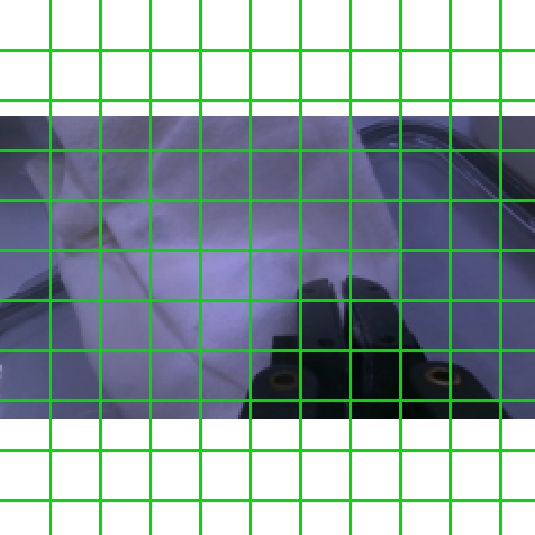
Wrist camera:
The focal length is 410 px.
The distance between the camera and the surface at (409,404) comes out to 6 centimetres.
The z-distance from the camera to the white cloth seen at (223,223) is 11 centimetres.
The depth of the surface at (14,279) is 16 centimetres.
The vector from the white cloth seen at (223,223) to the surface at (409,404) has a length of 7 centimetres.
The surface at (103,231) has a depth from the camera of 12 centimetres.
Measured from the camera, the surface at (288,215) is 11 centimetres away.
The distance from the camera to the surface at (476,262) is 13 centimetres.
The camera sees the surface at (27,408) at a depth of 13 centimetres.
